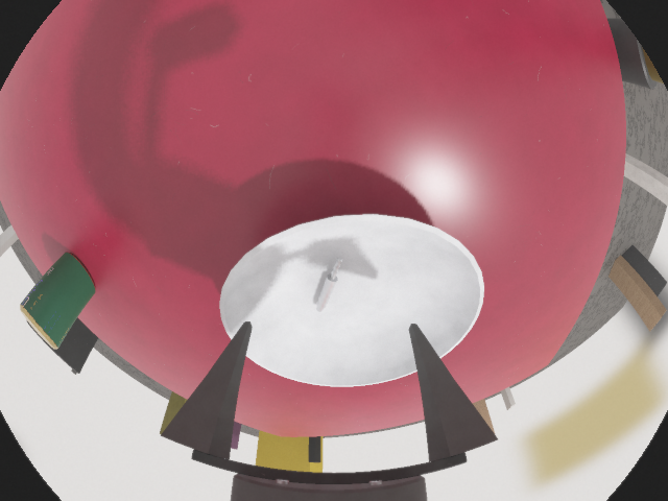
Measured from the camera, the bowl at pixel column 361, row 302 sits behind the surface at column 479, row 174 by 6 centimetres.
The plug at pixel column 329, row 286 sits 16 centimetres from the camera.
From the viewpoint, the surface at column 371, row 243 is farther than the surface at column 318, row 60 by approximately 6 centimetres.
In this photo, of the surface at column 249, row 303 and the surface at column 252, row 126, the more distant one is the surface at column 249, row 303.
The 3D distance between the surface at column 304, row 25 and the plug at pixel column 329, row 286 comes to 17 centimetres.
